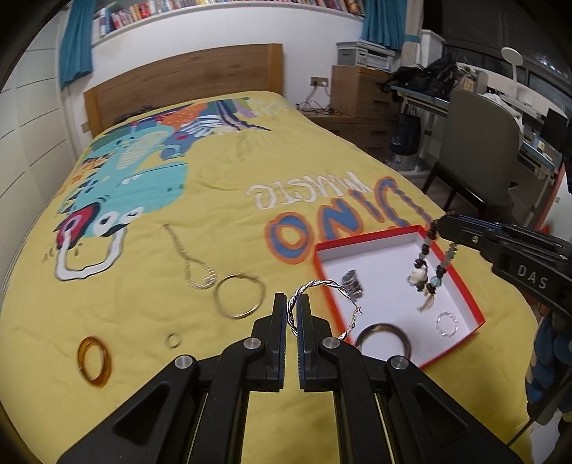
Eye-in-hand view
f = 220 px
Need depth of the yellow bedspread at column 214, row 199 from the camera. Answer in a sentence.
From the lens, the yellow bedspread at column 214, row 199 is about 0.447m away.

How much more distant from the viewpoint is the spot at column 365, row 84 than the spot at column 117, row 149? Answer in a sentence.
With the spot at column 117, row 149 set to zero depth, the spot at column 365, row 84 sits at 0.425m.

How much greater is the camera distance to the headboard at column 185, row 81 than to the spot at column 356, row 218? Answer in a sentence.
The headboard at column 185, row 81 sits deeper in the scene than the spot at column 356, row 218, by 0.717m.

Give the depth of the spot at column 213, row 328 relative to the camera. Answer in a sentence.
From the lens, the spot at column 213, row 328 is about 0.248m away.

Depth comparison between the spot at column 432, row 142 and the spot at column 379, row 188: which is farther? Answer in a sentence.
Checking the spot at column 432, row 142 against the spot at column 379, row 188, the farther from the camera turns out to be the spot at column 432, row 142.

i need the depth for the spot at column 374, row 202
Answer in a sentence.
From the lens, the spot at column 374, row 202 is about 0.445m away.

